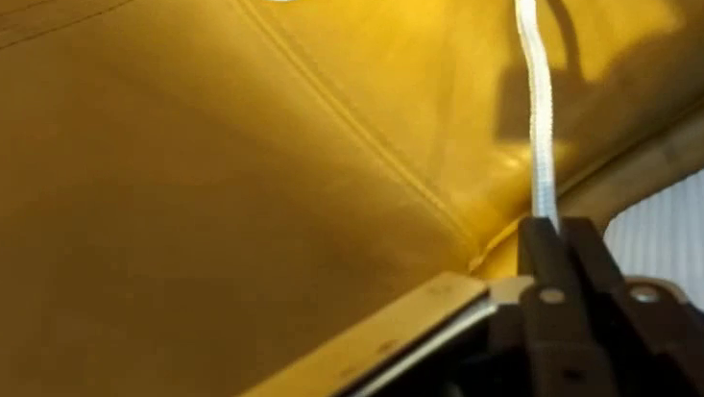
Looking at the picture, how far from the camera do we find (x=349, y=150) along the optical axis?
0.331m

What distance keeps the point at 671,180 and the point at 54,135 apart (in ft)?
0.849

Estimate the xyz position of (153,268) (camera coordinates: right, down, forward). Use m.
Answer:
(-0.068, 0.024, 0.254)

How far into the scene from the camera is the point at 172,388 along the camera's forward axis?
0.763 feet

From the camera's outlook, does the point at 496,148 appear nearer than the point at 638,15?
No

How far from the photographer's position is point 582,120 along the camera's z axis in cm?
32.4

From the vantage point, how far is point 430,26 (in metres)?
0.333

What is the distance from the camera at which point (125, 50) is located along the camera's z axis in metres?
0.303

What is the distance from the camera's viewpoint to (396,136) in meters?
0.340

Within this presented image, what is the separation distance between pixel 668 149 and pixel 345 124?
153mm

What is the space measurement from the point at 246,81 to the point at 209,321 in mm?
121

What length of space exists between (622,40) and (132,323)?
0.232 metres

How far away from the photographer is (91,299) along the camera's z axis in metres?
0.237

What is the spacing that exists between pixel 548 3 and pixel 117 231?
0.206m

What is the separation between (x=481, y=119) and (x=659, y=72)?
0.084 m

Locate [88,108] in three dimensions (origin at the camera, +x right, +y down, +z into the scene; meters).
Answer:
(-0.097, -0.034, 0.278)

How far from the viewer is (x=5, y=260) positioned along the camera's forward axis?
0.756 ft

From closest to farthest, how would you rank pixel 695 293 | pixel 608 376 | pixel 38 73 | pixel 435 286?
pixel 608 376 < pixel 435 286 < pixel 695 293 < pixel 38 73

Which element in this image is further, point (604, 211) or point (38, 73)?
point (604, 211)

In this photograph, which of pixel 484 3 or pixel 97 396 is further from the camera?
pixel 484 3

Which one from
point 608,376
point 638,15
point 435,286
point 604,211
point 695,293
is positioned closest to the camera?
point 608,376

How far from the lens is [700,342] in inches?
3.92

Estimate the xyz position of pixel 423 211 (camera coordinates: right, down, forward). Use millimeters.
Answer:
(34, 6, 331)
